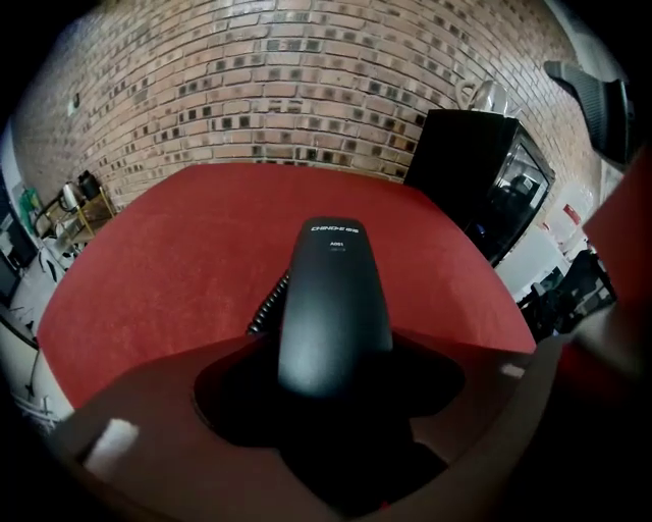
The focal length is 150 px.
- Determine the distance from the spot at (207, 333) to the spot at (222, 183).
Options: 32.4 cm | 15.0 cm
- 32.4 cm
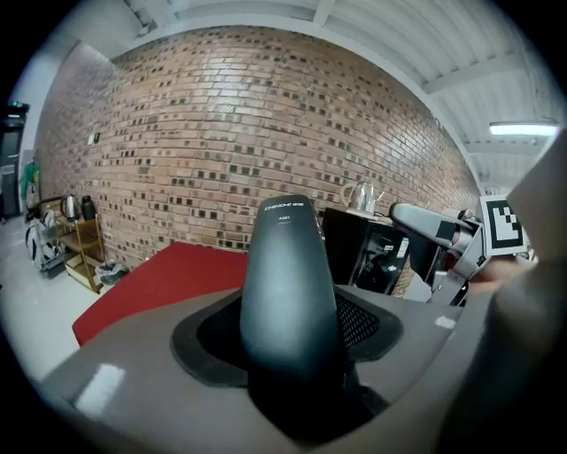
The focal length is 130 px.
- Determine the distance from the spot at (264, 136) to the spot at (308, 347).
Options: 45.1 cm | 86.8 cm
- 86.8 cm
